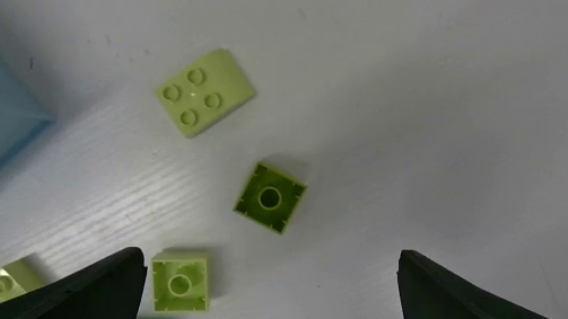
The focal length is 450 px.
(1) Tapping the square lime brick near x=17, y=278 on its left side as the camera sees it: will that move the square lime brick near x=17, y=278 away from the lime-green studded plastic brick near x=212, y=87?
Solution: no
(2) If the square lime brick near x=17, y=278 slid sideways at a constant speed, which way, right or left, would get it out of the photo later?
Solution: right
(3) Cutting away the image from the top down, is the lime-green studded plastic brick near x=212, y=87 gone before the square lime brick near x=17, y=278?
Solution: yes
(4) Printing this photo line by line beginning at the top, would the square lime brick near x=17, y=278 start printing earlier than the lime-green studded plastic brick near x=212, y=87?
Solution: no
